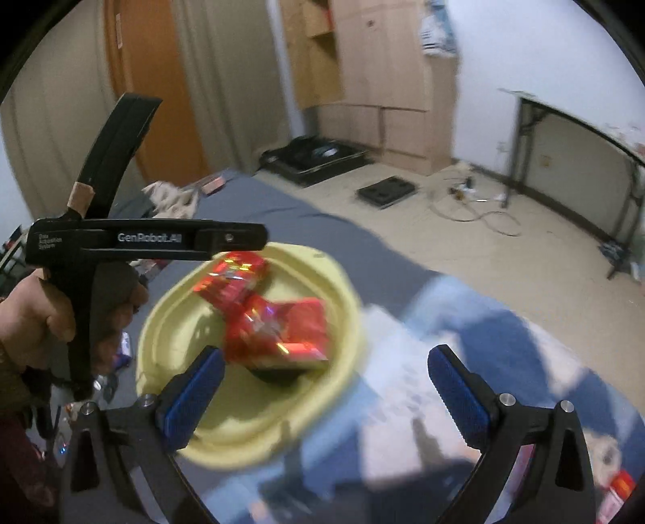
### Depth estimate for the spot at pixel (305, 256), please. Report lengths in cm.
34.1 centimeters

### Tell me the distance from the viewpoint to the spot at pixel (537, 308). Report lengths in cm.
71.3 centimeters

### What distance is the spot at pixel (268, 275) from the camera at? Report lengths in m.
0.350 meters

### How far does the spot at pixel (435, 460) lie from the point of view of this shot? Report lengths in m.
0.162 meters

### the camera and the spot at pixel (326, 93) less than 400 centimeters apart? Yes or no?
yes

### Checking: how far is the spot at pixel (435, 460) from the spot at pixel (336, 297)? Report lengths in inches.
8.2 inches

